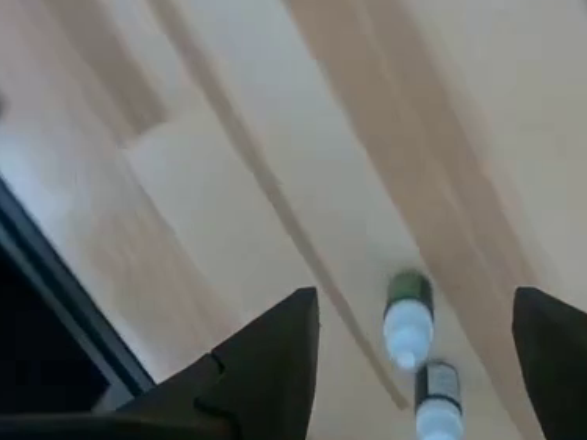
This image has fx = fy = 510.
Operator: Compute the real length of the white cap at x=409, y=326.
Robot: Roughly 25 mm.
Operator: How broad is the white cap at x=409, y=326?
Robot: Roughly 17 mm.
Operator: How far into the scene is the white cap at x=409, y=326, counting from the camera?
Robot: Roughly 177 mm.
